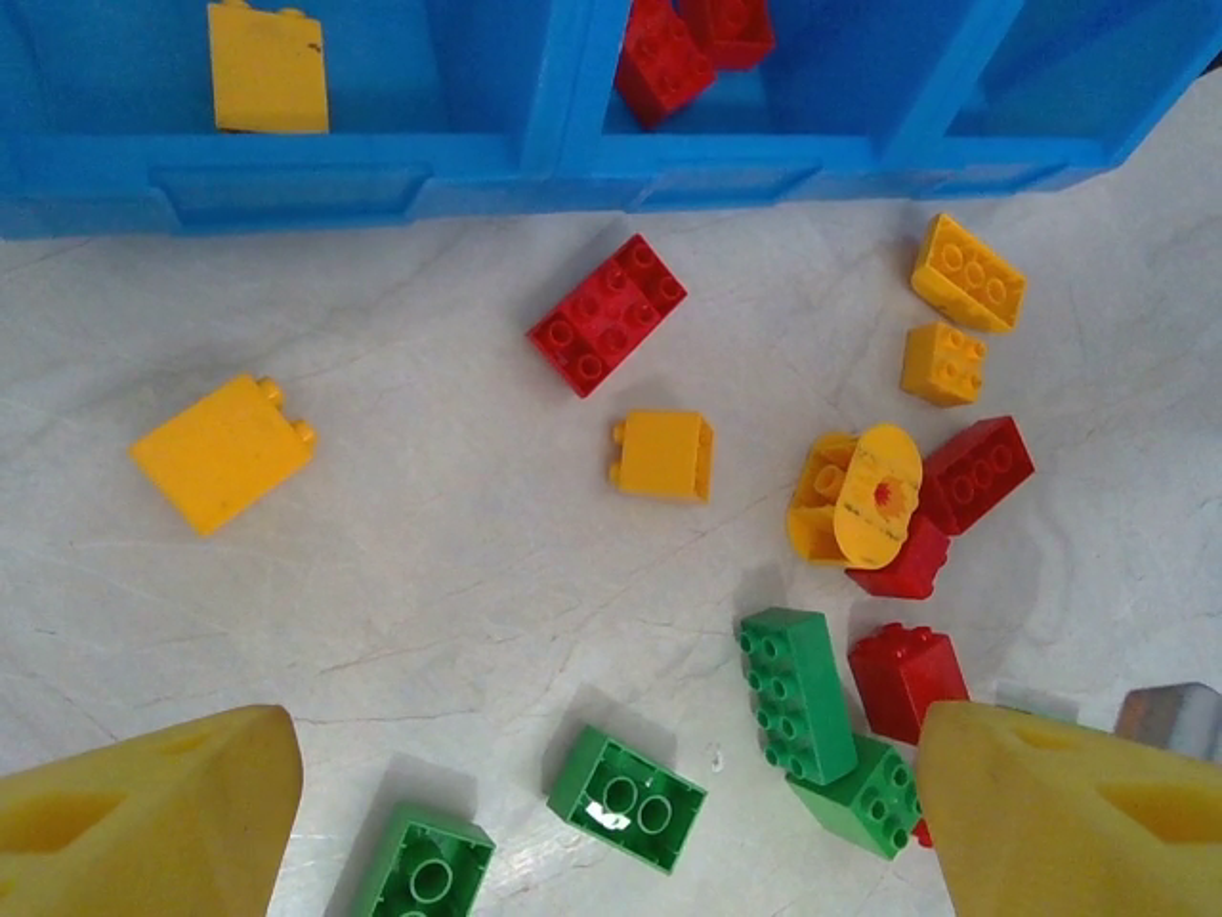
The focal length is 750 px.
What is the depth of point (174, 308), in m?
0.239
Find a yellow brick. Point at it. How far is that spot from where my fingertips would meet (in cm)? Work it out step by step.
Where the fingertips would meet: at (606, 744), depth: about 9.3 cm
Yellow brick: at (222, 449), depth: about 21.3 cm
Ahead = object depth - fingertip depth = 21.3 - 9.3 = 12.0 cm
Right of the fingertips: about -10.9 cm
Down from the fingertips: about -3.8 cm
Straight-line distance = sqrt(ahead^2 + right^2 + down^2) = sqrt(12.0^2 + (-10.9)^2 + (-3.8)^2) = 16.7 cm
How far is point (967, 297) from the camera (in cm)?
35.9
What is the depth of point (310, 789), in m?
0.241
